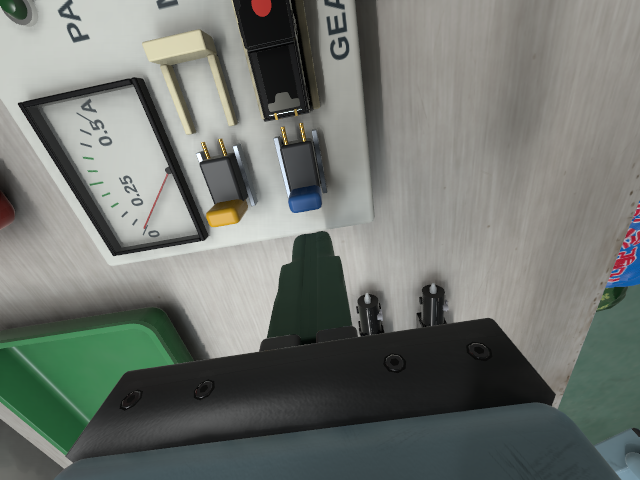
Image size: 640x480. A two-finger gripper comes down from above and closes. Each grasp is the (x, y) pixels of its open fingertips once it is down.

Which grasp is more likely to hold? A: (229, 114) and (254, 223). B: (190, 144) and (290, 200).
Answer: A

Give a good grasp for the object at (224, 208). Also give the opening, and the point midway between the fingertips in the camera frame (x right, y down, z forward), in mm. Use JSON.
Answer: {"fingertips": [[194, 182], [259, 170]], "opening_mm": 41, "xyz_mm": [-56, -38, 157]}

